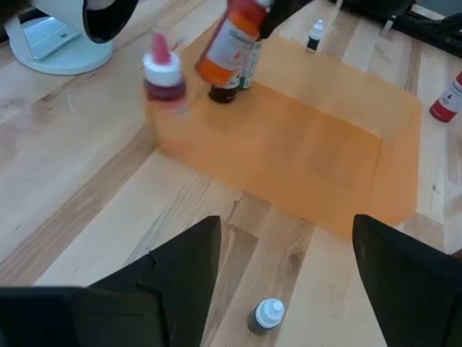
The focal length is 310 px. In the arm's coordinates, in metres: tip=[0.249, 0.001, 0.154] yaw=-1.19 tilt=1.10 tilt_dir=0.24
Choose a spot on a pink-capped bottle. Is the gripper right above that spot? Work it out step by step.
Pink-capped bottle: at (164, 79)
Going straight down, the gripper lands at: (216, 344)
Gap right in the image ~ -0.074 m
Gap up in the image ~ 0.165 m
Image right, in the arm's axes = (cos(yaw), sin(yaw)) = (cos(-1.19), sin(-1.19)) = (0.372, -0.928)
Image up, in the arm's axes = (-sin(yaw), cos(yaw)) = (0.928, 0.372)
Move = gap right * image right + gap up * image up = -0.074 * (0.372, -0.928) + 0.165 * (0.928, 0.372) = (0.126, 0.130) m
New position = tip + move = (0.249, 0.001) + (0.126, 0.130) = (0.375, 0.131) m
Distance to move = sqrt(0.126**2 + 0.130**2) = 0.181 m
Lined up (within 0.02 m)? 0.181 >= 0.02, so no
